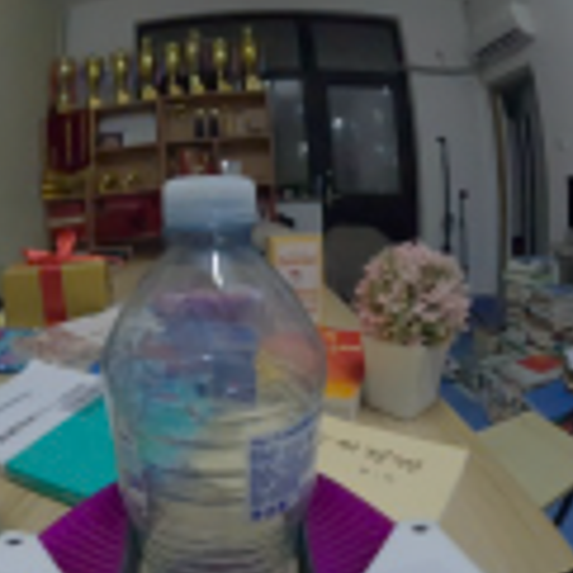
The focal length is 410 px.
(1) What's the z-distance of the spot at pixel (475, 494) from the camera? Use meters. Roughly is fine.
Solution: approximately 0.27 m
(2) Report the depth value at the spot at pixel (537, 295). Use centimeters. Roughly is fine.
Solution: approximately 185 cm
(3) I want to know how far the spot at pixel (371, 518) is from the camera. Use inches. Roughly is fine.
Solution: approximately 4 in
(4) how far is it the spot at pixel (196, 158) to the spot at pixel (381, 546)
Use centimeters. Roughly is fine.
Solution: approximately 335 cm
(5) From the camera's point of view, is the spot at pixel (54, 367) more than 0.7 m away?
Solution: nope
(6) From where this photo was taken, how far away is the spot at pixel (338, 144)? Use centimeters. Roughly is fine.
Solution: approximately 343 cm
